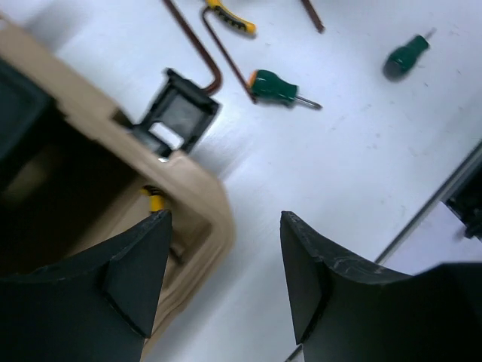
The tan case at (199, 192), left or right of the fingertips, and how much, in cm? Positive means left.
1.9
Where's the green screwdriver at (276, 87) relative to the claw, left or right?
right
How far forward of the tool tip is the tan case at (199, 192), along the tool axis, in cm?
4.0
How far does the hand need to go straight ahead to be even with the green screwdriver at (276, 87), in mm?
238
